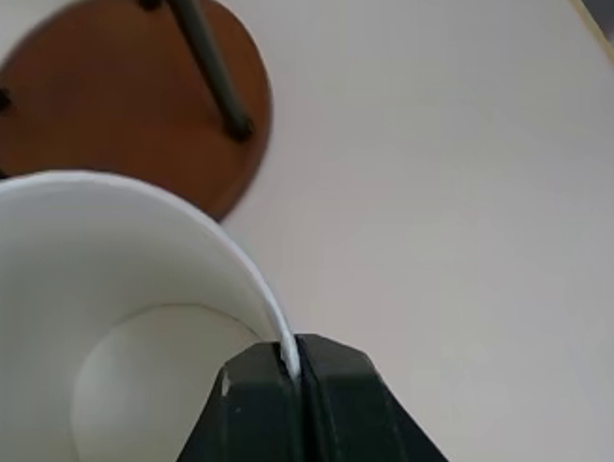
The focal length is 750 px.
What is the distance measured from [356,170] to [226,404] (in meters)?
0.169

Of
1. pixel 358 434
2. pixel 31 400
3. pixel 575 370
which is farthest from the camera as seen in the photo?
pixel 575 370

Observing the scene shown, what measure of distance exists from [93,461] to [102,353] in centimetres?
2.3

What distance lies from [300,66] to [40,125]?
90 mm

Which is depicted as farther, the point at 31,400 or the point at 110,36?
the point at 110,36

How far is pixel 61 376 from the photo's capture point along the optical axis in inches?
5.88

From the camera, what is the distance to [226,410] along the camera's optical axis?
0.242ft

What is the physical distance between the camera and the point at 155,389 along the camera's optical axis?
156mm

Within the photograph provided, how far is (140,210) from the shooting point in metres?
0.104

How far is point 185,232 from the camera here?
0.105 m

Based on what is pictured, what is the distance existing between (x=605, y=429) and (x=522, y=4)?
5.28 inches

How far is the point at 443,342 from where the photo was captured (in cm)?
22.0

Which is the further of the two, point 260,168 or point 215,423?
point 260,168

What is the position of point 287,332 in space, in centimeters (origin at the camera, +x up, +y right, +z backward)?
(-1.2, -0.2, -8.8)

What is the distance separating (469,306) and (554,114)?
0.066m

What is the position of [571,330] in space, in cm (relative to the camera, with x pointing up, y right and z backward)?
(-2.8, 7.3, -21.8)

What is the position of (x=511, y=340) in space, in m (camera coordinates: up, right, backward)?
(-0.031, 0.057, -0.218)

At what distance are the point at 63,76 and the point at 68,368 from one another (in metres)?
0.135

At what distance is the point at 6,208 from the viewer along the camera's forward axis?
0.103 meters

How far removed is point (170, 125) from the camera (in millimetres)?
244

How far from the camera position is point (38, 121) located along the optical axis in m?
0.248

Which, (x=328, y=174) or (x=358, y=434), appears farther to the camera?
(x=328, y=174)

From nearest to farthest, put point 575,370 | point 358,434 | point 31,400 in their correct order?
1. point 358,434
2. point 31,400
3. point 575,370
